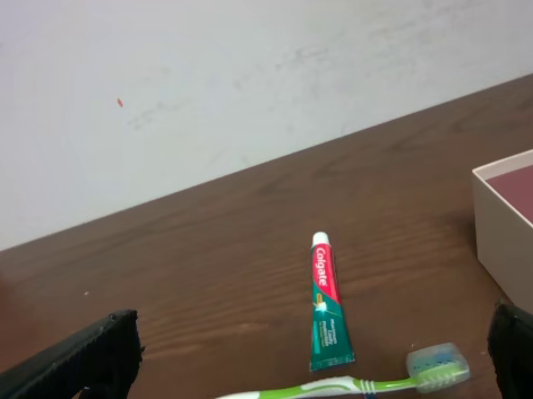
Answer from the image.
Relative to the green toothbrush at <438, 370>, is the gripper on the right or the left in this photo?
left
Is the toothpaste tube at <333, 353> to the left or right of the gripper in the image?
right
